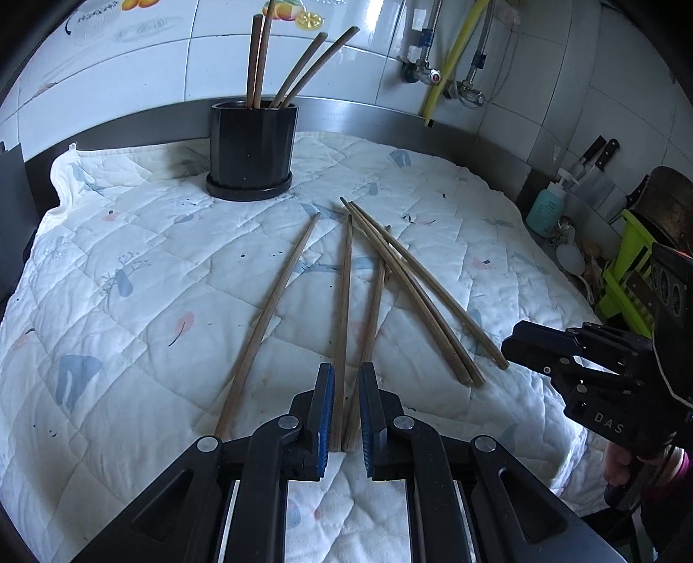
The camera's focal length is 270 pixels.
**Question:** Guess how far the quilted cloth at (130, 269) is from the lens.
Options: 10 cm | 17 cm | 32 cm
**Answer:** 17 cm

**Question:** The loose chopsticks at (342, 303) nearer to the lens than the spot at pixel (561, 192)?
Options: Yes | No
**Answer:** Yes

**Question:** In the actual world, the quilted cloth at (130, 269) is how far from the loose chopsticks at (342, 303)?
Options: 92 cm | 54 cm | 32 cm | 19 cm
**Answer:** 19 cm

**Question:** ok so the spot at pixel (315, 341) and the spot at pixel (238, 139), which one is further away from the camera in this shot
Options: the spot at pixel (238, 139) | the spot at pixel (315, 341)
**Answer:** the spot at pixel (238, 139)

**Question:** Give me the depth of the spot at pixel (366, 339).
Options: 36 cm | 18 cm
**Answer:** 18 cm

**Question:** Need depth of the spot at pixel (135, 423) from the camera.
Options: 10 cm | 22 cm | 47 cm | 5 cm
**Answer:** 10 cm

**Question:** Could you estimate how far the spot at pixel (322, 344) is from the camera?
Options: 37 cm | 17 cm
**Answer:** 17 cm

